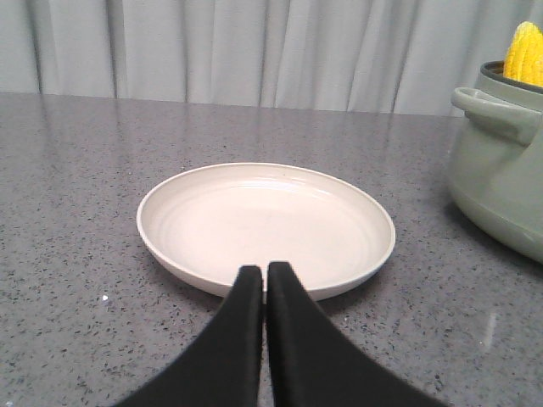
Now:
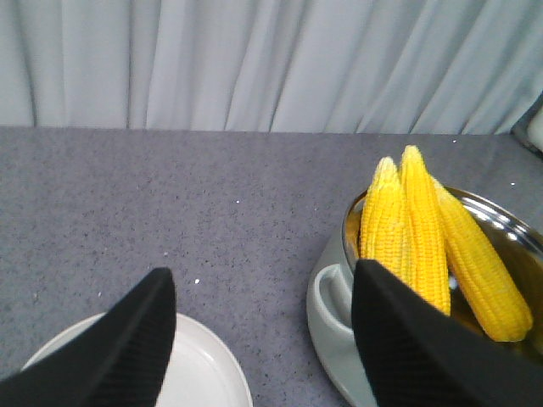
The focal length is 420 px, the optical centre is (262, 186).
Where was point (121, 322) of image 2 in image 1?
on the gripper
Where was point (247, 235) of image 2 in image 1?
[374, 159]
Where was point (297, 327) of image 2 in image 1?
[437, 209]
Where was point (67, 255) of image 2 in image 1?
[208, 153]
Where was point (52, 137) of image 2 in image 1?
[199, 106]
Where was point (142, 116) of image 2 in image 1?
[271, 97]
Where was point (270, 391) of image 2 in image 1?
[410, 239]
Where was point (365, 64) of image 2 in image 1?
[489, 41]
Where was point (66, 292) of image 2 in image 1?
hidden
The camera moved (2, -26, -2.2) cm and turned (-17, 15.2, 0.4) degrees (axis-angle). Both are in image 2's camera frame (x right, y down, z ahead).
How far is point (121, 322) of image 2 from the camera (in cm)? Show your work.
Same point in image 1: it moves with the camera, so can't triangulate
Depth ≈ 8.5 cm
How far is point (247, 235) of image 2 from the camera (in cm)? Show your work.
Same point in image 1: (374, 159)
Lens distortion: small
Without the rotation = (374, 159) rotated by (17, -15.2, -0.4) degrees = (262, 30)
Shift in y = 30 - 235 = -205 px
Pixels from centre = 30 - 186 = -156 px
Depth = (focal length * move down - pixels from centre * move ahead) / shift = (420 * (-26) - (-156) * (-2.2)) / (-205) = (-10920 - 343.2) / (-205) = -11263.2 / (-205) = 54.9 cm
